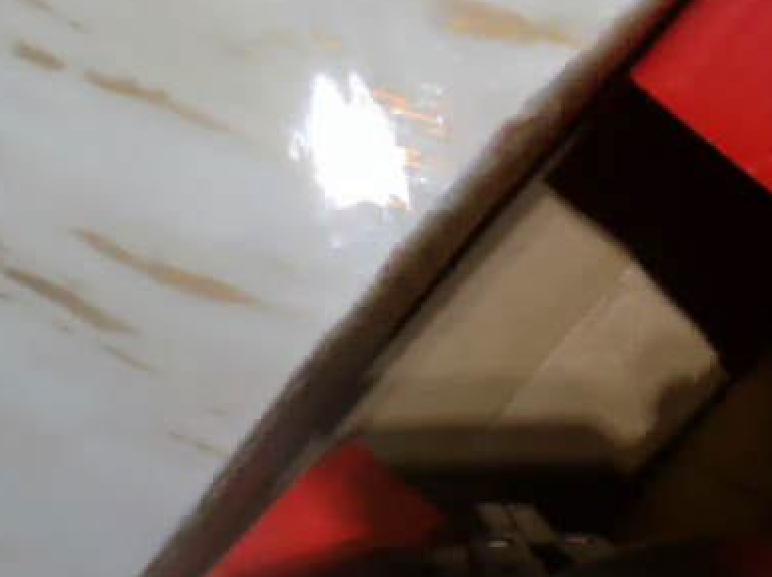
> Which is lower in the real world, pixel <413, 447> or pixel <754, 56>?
pixel <413, 447>
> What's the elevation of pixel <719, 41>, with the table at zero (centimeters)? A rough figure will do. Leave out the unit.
13
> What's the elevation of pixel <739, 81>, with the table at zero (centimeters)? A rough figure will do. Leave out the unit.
13
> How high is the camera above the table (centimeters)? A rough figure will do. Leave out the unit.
34
